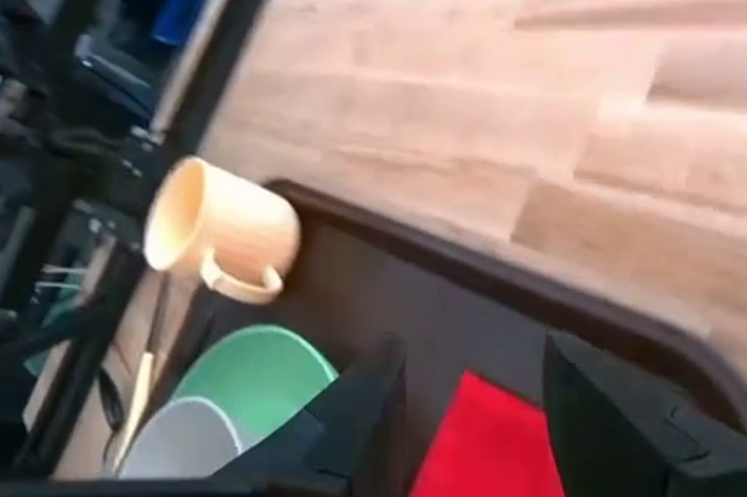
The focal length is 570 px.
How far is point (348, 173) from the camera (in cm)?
44.4
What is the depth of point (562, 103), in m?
0.324
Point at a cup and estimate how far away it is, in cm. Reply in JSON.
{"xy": [224, 224], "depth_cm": 39.1}
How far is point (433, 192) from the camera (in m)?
0.373
